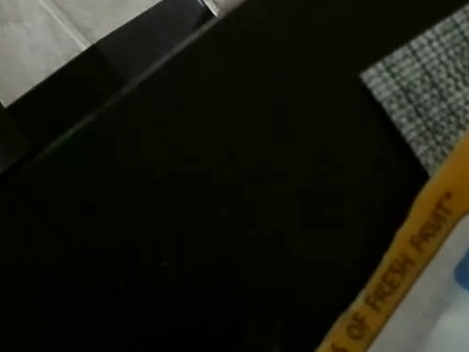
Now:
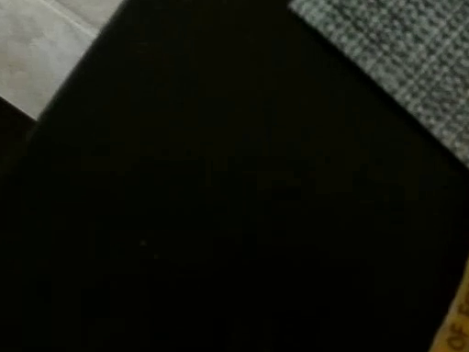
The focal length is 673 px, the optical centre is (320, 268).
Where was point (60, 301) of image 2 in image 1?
[63, 300]
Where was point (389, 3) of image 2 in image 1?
[450, 99]
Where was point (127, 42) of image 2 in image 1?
[199, 65]
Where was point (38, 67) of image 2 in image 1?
[6, 51]
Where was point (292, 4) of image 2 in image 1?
[363, 75]
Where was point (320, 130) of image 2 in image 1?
[361, 197]
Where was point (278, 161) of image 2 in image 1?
[315, 216]
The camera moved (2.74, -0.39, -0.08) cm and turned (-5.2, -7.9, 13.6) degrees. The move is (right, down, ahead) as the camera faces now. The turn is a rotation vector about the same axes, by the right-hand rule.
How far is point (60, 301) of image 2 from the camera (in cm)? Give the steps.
Match in image 1: (63, 300)
Lens distortion: small
Corrected for the turn = (63, 300) rotated by (5.2, 7.9, -13.6) degrees = (171, 286)
Parallax in x = 171 - 60 = 111 px
Pixels from centre = 171 - 320 = -149 px
Depth = (focal length * move right - pixels from centre * move ahead) / parallax = (673 * 2.74 - (-149) * (-0.08)) / 111 = (1844.02 - 11.92) / 111 = 1832.1 / 111 = 16.5 cm
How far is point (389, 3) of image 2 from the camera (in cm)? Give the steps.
Match in image 1: (450, 99)
Lens distortion: small
Corrected for the turn = (450, 99) rotated by (5.2, 7.9, -13.6) degrees = (500, -13)
Parallax in x = 500 - 389 = 111 px
Pixels from centre = 500 - 320 = 180 px
Depth = (focal length * move right - pixels from centre * move ahead) / parallax = (673 * 2.74 - 180 * (-0.08)) / 111 = (1844.02 - (-14.4)) / 111 = 1858.42 / 111 = 16.7 cm
